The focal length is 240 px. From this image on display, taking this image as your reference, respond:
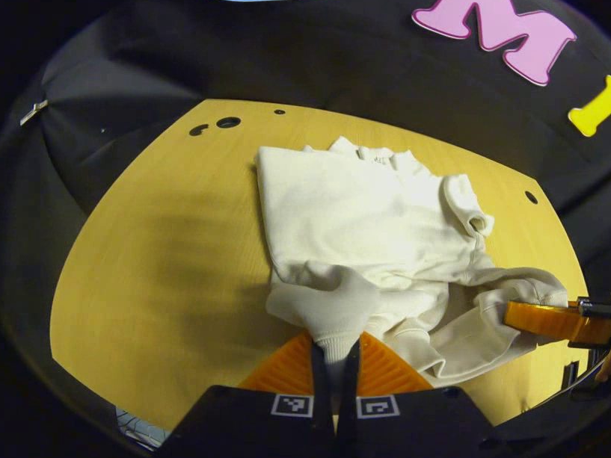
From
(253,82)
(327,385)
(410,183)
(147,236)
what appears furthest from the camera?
(253,82)

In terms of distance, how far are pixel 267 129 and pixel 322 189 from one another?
0.260m

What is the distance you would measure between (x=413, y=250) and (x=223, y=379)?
11.44 inches

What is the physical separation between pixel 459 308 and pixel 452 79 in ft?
1.539

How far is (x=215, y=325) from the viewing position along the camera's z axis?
0.234 m

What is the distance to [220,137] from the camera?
17.57 inches

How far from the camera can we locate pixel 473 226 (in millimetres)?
307

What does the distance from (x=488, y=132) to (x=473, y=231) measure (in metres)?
0.352

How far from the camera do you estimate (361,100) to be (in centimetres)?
45.3

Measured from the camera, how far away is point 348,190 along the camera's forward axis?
32.7cm

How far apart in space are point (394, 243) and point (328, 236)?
86 mm

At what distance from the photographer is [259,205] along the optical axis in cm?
34.2

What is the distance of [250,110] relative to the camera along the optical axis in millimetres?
511

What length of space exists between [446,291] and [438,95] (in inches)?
17.14

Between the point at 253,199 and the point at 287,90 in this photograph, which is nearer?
the point at 253,199

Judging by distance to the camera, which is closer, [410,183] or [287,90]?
[410,183]

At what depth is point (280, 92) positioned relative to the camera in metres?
0.477

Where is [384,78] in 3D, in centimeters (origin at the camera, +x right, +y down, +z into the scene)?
(14.4, -34.4, 37.2)

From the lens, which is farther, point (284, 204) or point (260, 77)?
point (260, 77)

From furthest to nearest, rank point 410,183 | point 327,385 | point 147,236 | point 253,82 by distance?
point 253,82 → point 410,183 → point 147,236 → point 327,385

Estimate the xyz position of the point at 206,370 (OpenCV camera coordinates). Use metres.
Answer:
(-0.114, 0.170, 0.199)

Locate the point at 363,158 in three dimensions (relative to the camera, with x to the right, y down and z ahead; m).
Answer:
(0.106, -0.150, 0.419)

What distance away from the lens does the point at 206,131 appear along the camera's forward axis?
1.501 feet
